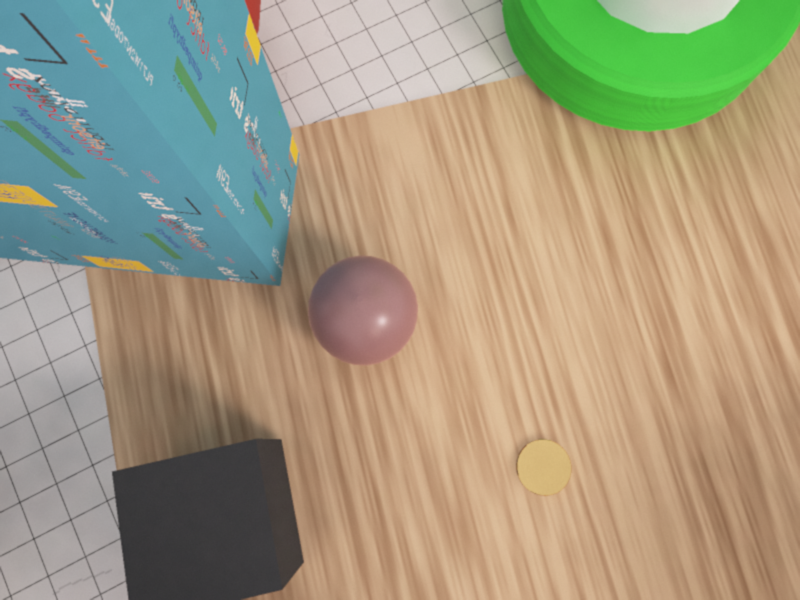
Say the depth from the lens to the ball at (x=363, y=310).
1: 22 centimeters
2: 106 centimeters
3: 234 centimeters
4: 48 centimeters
1
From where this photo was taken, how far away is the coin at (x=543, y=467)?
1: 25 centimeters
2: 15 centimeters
1
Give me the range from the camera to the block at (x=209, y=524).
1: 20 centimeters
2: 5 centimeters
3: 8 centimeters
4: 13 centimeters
1
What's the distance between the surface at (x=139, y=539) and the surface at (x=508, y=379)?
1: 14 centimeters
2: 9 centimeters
1
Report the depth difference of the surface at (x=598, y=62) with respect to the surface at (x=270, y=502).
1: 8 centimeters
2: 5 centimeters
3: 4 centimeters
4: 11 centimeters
3
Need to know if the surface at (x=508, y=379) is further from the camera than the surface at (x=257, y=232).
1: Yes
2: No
1
